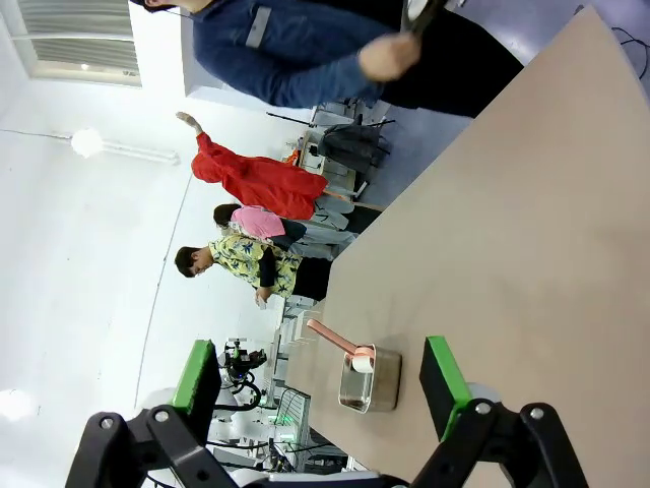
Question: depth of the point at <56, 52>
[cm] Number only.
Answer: 298.8

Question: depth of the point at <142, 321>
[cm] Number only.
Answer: 412.9

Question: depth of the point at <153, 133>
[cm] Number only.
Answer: 412.3

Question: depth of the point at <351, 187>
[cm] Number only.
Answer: 441.6

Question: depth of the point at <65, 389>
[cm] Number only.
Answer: 358.6

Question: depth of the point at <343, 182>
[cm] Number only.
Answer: 439.1

